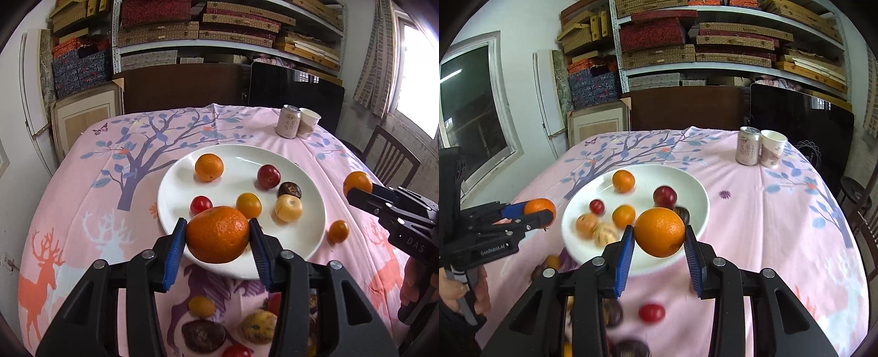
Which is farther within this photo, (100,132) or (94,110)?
(94,110)

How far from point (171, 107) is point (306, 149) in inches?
36.77

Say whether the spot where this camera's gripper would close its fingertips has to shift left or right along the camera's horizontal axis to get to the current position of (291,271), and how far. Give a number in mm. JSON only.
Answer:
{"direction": "right", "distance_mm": 34}

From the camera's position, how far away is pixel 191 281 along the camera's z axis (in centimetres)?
17.3

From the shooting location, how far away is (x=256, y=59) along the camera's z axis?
0.985 meters

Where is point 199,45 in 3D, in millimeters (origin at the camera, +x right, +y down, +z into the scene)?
(-114, -887, 840)

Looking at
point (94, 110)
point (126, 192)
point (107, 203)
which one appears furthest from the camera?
point (94, 110)

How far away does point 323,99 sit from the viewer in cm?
110.1

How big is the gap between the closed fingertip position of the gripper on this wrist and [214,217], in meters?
0.027

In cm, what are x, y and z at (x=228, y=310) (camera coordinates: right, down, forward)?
(1.3, 14.6, 14.9)

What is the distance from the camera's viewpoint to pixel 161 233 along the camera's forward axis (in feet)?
0.710

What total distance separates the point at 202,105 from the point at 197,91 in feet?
0.348

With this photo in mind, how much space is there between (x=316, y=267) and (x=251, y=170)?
261mm

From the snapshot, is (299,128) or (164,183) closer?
(164,183)

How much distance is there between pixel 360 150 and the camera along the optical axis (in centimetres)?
113.4

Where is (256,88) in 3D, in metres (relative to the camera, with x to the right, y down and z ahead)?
(0.265, -0.632, 1.002)

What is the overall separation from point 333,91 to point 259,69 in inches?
29.41

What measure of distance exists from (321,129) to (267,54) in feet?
2.977

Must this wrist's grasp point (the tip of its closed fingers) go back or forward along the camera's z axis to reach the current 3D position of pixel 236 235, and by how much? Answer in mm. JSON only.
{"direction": "back", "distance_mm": 29}

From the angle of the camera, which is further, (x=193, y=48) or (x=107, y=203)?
(x=193, y=48)

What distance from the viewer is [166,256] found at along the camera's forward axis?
0.252 ft

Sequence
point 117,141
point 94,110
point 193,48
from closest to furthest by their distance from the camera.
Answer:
1. point 117,141
2. point 94,110
3. point 193,48

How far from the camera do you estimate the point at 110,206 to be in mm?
238

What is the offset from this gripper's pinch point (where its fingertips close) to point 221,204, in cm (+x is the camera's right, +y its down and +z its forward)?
(0.7, 0.2, 12.9)

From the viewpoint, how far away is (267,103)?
108.0 cm

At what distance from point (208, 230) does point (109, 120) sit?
0.600 m

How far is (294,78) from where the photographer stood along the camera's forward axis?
3.218 feet
